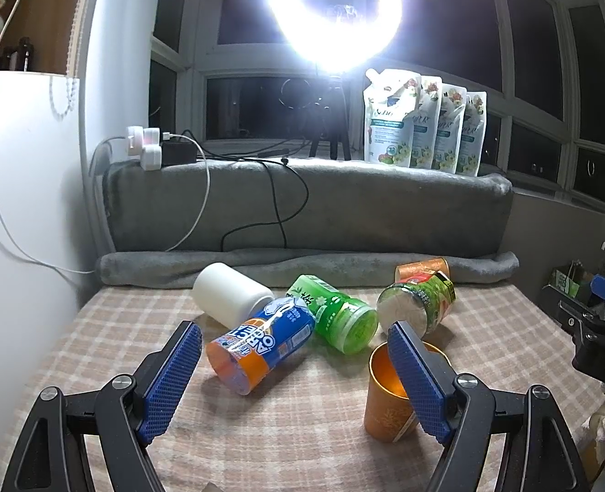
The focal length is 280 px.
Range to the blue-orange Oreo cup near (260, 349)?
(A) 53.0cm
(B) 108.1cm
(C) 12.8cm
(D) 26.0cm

D

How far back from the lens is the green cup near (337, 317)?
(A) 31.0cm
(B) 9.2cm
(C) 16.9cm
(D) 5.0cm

A

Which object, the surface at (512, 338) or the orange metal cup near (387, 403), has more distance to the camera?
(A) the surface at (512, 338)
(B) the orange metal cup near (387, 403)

A

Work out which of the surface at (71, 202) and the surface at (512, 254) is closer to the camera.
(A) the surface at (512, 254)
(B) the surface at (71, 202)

B

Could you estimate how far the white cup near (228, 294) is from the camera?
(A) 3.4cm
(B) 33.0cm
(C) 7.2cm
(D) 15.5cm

B

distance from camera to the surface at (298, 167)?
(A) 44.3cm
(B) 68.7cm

A

